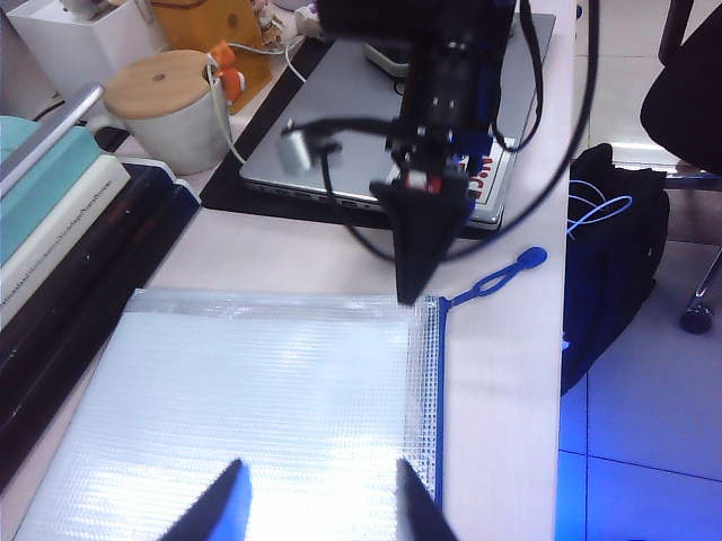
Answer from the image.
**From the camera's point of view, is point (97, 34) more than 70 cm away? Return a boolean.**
false

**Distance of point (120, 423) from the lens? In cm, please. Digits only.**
33.2

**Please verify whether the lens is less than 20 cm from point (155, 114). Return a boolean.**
false

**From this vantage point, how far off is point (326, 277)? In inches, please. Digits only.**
15.3

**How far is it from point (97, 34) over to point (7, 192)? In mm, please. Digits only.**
191

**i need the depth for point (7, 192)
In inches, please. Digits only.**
13.7

